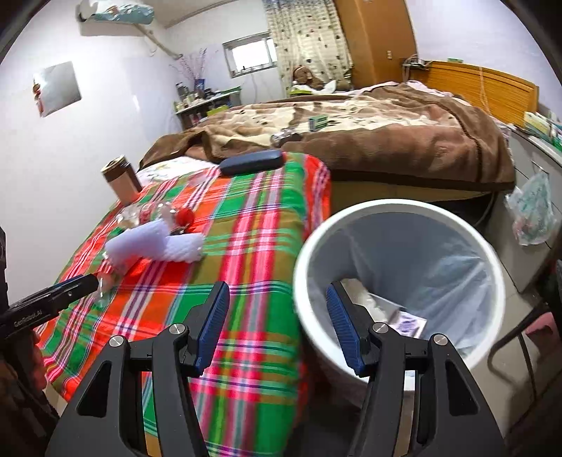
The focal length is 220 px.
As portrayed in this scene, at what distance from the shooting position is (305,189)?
0.384m

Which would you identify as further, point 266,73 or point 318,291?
point 266,73

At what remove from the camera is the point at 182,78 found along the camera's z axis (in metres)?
2.063

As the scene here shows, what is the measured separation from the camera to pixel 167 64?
179.1 cm

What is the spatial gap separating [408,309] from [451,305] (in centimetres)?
8.0

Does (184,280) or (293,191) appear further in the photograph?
(293,191)

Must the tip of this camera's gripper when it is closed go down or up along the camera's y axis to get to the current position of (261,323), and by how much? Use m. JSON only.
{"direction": "down", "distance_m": 0.044}

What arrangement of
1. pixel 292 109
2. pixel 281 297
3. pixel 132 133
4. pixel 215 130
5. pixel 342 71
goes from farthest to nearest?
1. pixel 342 71
2. pixel 132 133
3. pixel 292 109
4. pixel 215 130
5. pixel 281 297

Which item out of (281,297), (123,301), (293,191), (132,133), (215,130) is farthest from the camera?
(132,133)

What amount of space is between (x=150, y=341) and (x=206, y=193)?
0.376 metres

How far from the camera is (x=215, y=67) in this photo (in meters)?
2.060

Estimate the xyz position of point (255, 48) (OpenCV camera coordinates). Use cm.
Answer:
(-24.7, -228.5, 195.0)

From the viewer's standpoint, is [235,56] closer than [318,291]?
No

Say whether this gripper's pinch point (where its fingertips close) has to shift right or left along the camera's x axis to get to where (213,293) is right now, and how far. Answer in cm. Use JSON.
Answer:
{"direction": "left", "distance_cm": 3.1}

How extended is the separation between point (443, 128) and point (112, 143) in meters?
2.050

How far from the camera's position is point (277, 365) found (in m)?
0.151

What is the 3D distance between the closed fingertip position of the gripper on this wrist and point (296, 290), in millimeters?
72

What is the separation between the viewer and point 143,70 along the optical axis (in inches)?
55.85

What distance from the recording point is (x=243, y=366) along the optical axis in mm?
151

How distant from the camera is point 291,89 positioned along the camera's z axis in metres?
2.165

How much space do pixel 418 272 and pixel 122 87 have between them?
2265mm

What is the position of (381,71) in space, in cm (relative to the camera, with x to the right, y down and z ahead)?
(96.8, -146.7, 138.3)

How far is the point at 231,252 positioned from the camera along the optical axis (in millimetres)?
262

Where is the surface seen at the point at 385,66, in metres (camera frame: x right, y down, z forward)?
(1.006, -1.517, 1.333)

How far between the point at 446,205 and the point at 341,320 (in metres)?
0.868

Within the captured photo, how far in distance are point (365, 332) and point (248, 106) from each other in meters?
1.831

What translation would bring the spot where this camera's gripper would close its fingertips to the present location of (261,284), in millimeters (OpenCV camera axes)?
(-14, 16, 84)
